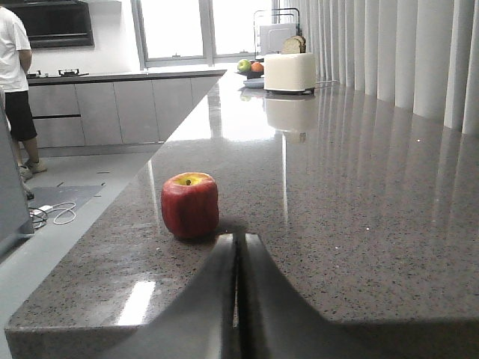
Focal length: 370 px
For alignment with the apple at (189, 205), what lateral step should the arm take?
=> 5.0 cm left.
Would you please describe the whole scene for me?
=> This is a kitchen-like room with a long, glossy speckled countertop, and a rounded red object with a yellowish top sits near its front left. Further back on the counter are a cream-coloured appliance that looks like a toaster and some fruit, with a window behind. A person is partly visible at the left edge, near grey cabinets and a stove.
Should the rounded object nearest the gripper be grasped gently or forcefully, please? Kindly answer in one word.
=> Gently
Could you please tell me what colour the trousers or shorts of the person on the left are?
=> The person's shorts are black.
